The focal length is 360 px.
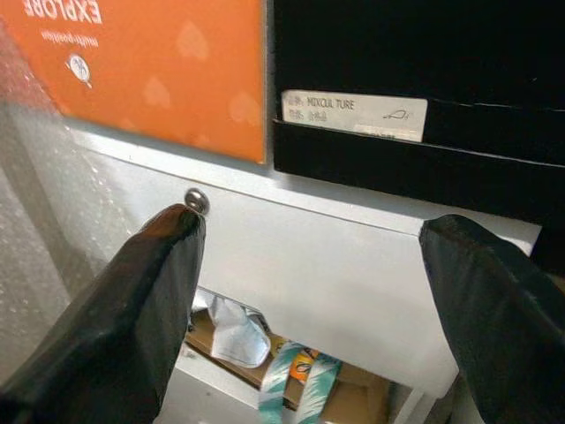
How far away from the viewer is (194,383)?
47.0 centimetres

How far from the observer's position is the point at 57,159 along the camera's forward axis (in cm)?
29.8

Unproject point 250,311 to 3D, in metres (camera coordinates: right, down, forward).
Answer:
(-0.031, 0.094, 0.334)

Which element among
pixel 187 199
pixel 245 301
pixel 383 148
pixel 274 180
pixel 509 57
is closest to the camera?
pixel 509 57

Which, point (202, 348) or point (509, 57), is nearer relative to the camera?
point (509, 57)

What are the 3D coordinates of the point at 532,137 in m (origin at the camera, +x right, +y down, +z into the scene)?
(0.103, -0.030, 0.148)

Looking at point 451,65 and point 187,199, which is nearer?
point 451,65

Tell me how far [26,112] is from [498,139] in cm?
32.4

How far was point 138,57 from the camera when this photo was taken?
21.5 cm

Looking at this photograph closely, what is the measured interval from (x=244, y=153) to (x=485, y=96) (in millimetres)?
130

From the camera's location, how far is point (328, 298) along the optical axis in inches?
10.77

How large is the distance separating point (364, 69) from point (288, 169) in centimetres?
7.0

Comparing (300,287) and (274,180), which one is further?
(300,287)

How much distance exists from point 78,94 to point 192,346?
309mm

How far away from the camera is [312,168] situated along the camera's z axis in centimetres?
20.2

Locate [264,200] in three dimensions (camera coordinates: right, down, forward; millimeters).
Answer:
(-13, -6, 244)

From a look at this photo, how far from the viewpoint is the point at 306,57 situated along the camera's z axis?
0.173 metres

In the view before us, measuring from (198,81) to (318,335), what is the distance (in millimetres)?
221

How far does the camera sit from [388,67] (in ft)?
0.519

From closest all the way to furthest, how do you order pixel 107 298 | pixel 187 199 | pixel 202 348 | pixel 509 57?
pixel 107 298 < pixel 509 57 < pixel 187 199 < pixel 202 348

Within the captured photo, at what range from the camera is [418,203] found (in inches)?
7.80

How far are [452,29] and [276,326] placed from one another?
26.8cm

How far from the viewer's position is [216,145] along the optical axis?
0.227 meters
